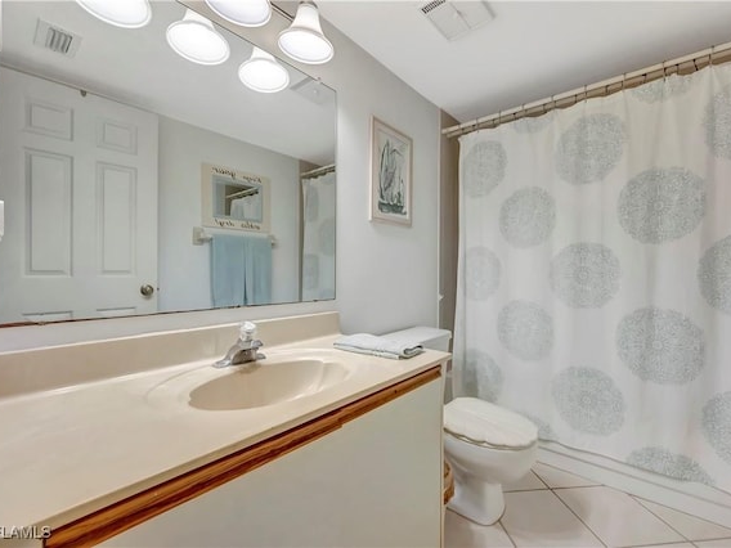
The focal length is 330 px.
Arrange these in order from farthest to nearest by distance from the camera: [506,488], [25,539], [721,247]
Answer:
[506,488]
[721,247]
[25,539]

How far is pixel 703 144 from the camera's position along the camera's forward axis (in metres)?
1.33

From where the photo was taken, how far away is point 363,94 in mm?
1551

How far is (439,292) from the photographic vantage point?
2120mm

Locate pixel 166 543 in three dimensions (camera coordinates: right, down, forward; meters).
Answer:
(-0.26, 0.35, 0.44)

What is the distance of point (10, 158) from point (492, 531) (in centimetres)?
188

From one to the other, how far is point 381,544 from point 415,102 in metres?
1.94

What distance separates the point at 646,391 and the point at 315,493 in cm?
158

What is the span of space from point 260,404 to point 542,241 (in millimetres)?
1547

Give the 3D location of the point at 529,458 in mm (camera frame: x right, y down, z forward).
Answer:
(631, 709, 1267)

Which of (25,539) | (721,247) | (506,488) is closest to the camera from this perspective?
(25,539)

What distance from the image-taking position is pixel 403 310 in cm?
180

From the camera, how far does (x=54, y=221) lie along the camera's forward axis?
78 cm

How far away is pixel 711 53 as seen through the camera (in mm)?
1333

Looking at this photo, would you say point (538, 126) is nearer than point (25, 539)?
No

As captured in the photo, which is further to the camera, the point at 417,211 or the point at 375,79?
the point at 417,211

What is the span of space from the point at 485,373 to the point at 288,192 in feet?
4.82

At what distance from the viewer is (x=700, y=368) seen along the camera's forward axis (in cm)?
133

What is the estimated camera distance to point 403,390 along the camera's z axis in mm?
861

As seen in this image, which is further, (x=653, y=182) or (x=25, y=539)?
(x=653, y=182)

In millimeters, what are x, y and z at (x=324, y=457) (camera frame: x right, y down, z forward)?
(-77, 352, 644)

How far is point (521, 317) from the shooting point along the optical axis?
5.88 feet

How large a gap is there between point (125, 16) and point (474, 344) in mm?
1981
